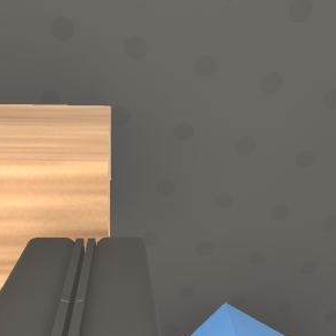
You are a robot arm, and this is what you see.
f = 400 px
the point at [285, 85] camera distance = 109 mm.
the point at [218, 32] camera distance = 101 mm.
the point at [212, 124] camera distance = 112 mm.
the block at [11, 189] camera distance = 75 mm.
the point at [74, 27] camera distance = 97 mm.
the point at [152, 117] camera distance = 109 mm.
